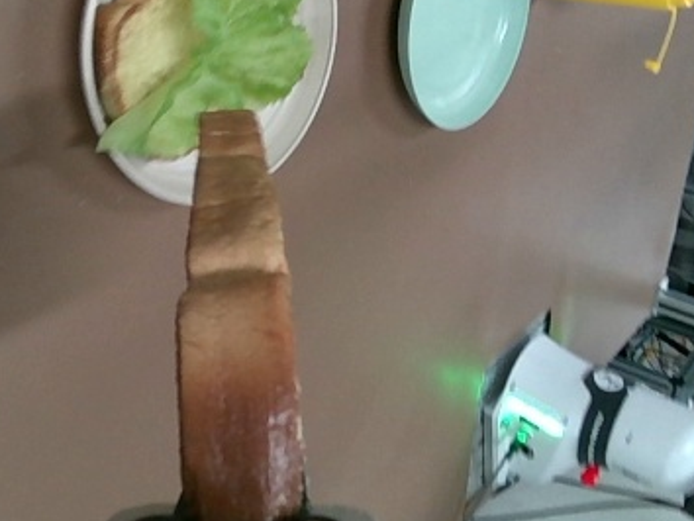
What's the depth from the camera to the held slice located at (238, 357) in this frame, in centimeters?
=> 12.6 cm
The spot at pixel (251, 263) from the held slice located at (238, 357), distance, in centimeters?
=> 2.3 cm
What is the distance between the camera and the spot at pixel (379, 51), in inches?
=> 23.9 in
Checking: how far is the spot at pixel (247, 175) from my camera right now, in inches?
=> 6.8 in
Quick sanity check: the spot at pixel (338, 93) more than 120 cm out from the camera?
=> no
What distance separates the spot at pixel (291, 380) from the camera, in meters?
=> 0.126 m
